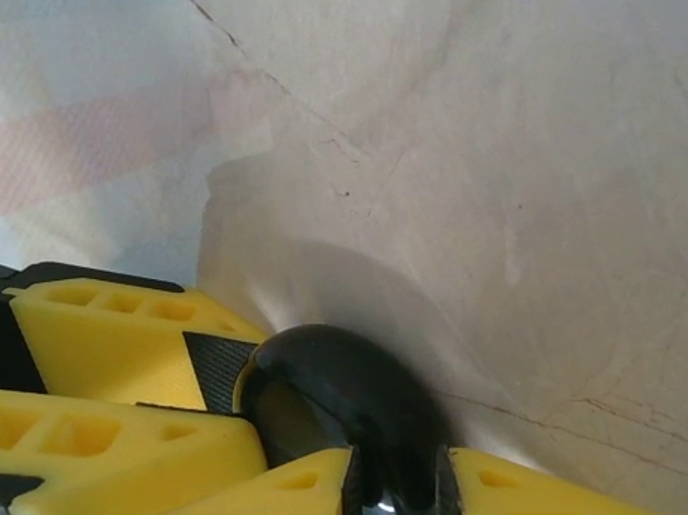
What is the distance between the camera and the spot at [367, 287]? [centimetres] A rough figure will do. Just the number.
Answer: 11
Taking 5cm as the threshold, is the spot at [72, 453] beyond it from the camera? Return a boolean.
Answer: True
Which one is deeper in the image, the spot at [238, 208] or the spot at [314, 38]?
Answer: spot at [238, 208]
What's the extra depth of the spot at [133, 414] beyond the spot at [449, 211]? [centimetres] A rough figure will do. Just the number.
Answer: 2
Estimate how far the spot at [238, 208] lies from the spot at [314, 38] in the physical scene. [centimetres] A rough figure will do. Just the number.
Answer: 5
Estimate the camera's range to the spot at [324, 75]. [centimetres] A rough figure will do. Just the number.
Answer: 9
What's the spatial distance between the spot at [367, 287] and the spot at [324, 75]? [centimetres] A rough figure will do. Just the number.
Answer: 4
